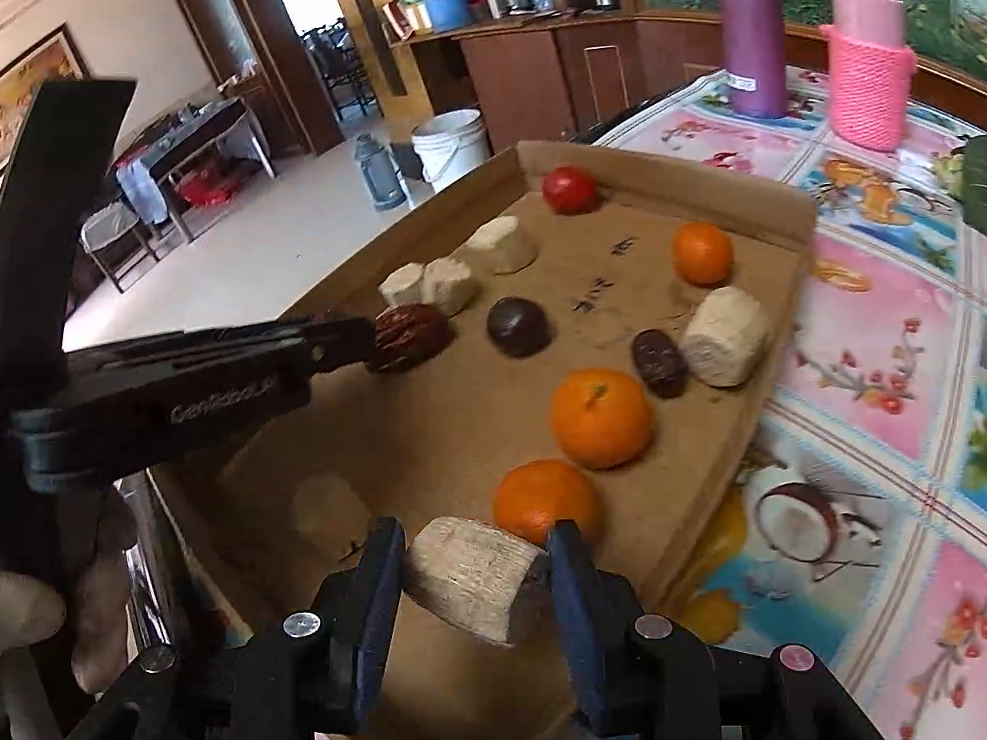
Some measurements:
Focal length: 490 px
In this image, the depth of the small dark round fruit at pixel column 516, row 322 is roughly 20.8 cm.
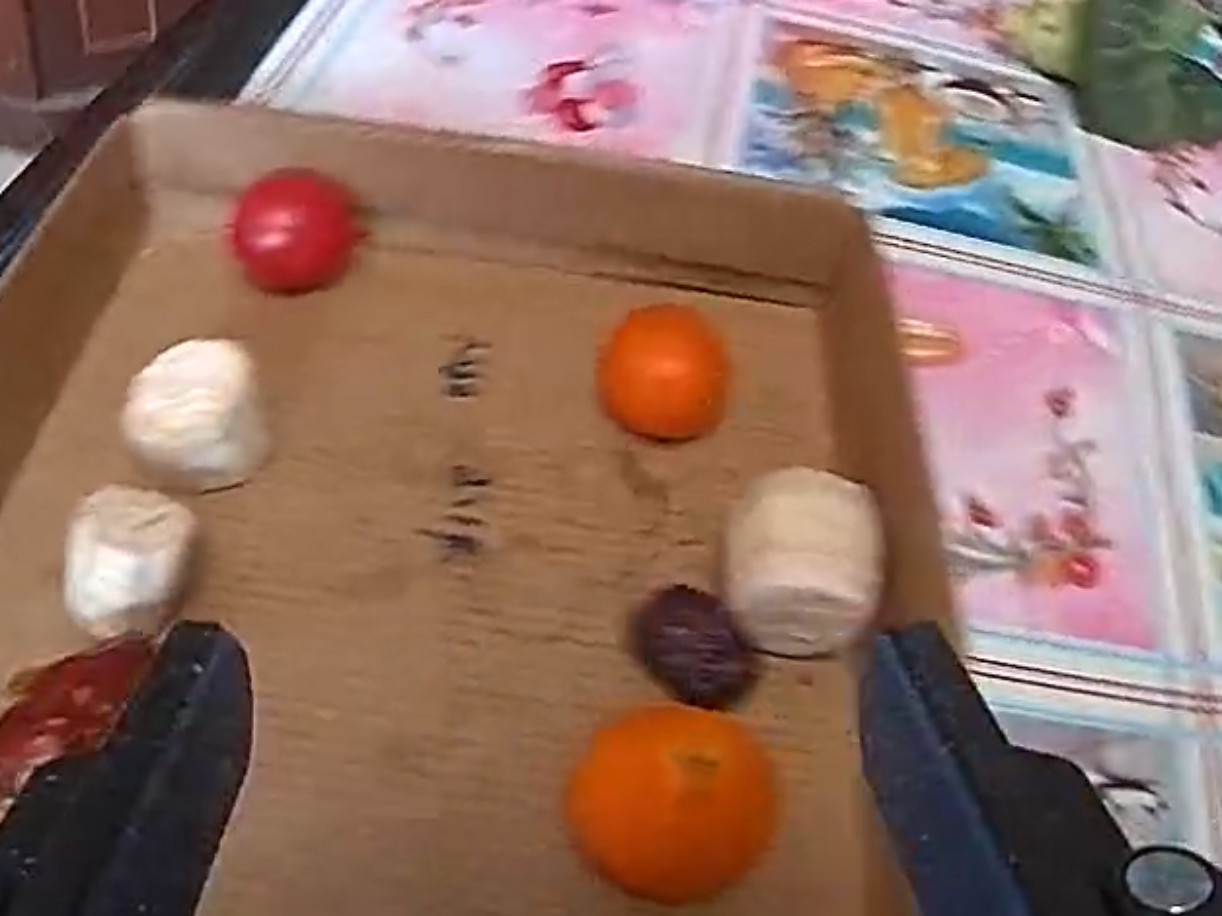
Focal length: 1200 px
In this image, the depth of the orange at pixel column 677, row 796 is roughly 18.9 cm.
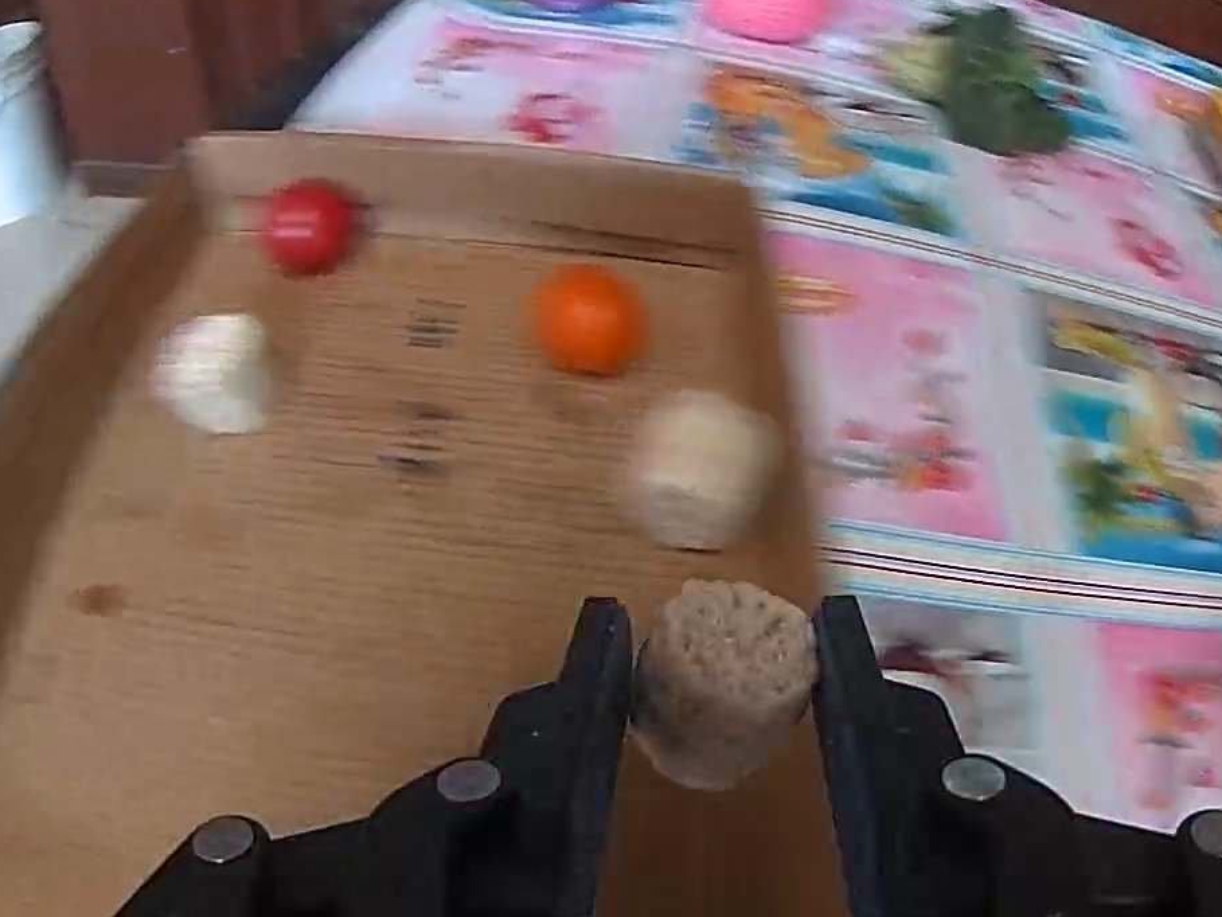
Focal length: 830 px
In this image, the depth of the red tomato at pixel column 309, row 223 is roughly 23.8 cm.
